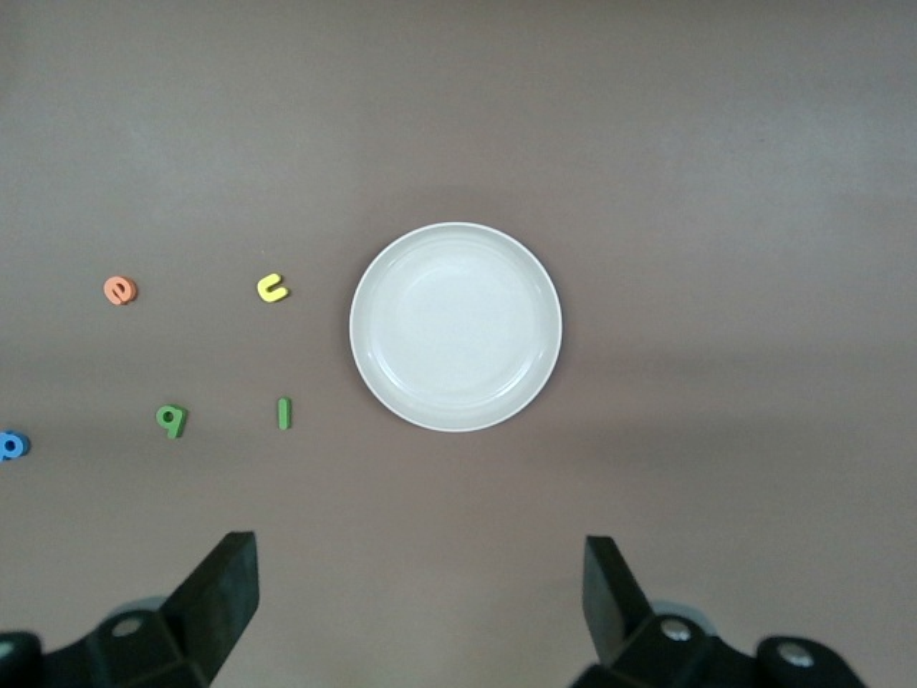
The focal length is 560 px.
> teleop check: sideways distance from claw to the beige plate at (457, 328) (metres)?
right by 0.010 m
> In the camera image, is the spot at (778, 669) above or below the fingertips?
below
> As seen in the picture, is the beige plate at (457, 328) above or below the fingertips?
above
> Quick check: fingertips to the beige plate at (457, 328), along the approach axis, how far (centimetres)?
about 38.0 cm
